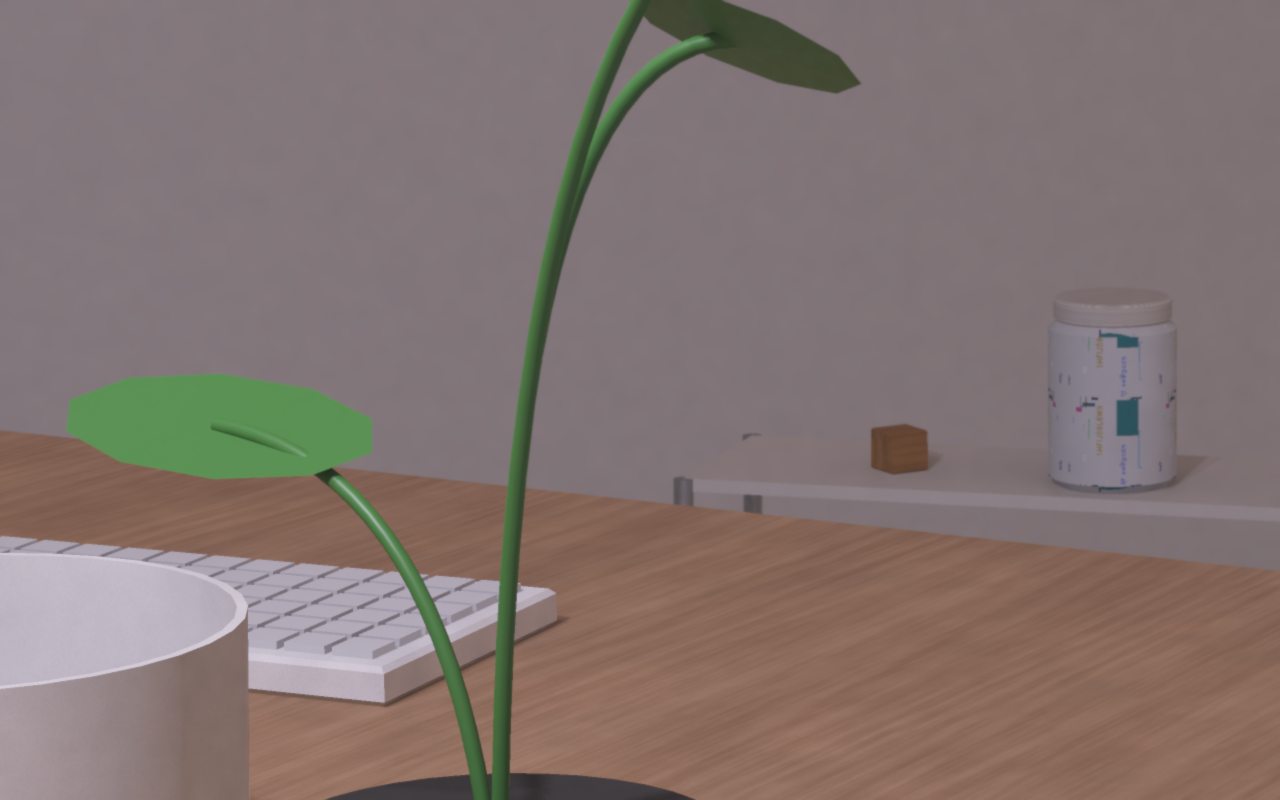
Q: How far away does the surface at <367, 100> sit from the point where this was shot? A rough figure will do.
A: ~4.6m
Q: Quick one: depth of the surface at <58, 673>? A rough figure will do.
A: ~1.3m
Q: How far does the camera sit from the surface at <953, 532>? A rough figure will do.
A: ~5.1m
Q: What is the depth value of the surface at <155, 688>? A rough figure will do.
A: ~1.2m
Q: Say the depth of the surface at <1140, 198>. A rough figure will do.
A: ~5.1m
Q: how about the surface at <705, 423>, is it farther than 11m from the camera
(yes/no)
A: no
